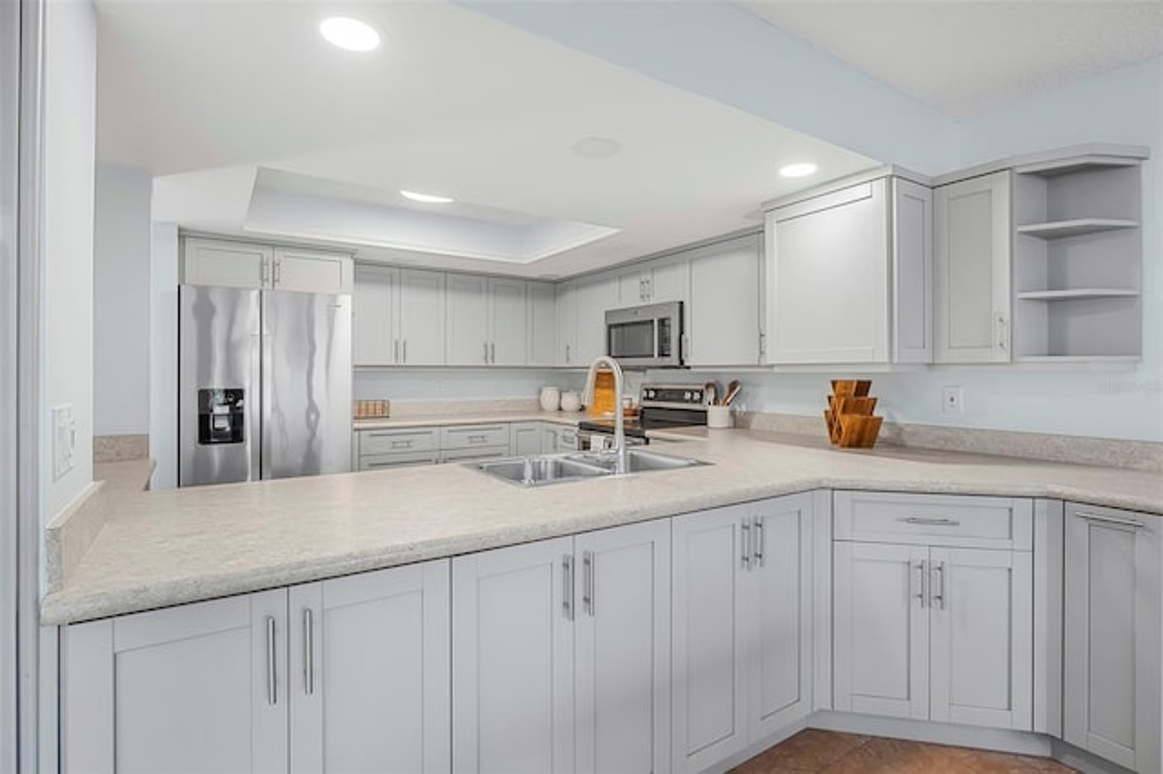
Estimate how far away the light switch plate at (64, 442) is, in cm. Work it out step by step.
Edges: (61, 405), (61, 478)
True size: about 12.9 cm
Size in pixels = 478 - 405 = 73 px
Focal length: about 600 px
Depth = focal length * true size / size in pixels = 600 * 12.9 / 73 = 106.0 cm
